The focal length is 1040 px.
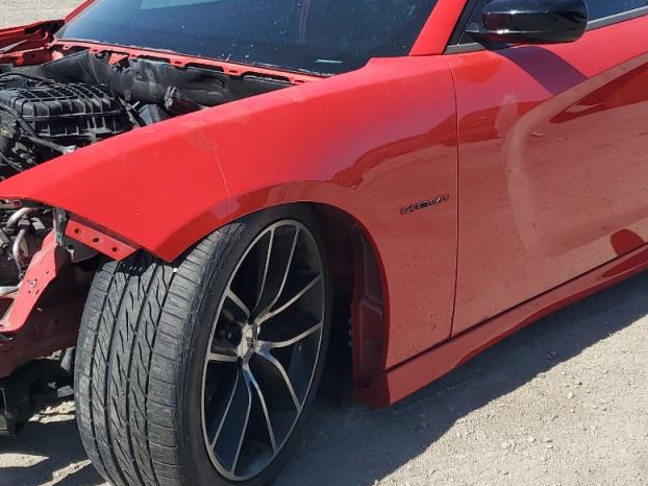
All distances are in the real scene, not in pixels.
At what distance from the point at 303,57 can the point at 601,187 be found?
1150 millimetres

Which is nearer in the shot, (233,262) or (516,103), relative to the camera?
(233,262)

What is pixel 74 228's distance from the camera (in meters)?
2.41

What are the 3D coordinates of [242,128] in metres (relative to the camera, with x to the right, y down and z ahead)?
(-0.20, -0.28, 2.54)

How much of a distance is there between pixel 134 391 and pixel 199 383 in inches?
6.0

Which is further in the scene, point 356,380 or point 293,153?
point 356,380

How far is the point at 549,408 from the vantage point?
133 inches

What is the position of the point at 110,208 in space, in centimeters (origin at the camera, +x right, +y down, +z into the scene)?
(-49, -8, 236)

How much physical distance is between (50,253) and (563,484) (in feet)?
5.07

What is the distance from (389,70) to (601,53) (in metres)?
0.93

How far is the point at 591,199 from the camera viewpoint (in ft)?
11.6

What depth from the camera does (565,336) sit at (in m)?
3.90

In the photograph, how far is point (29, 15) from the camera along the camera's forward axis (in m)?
13.1

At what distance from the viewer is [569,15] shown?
2995 millimetres

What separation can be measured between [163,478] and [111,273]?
508 mm

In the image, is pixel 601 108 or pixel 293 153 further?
pixel 601 108

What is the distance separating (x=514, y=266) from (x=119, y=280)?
1.35m

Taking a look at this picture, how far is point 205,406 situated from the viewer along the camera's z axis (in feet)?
8.89

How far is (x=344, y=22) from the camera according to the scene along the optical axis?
10.7 ft

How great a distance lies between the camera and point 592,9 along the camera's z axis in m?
3.57

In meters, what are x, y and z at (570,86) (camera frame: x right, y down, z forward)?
(0.79, -0.51, 3.33)
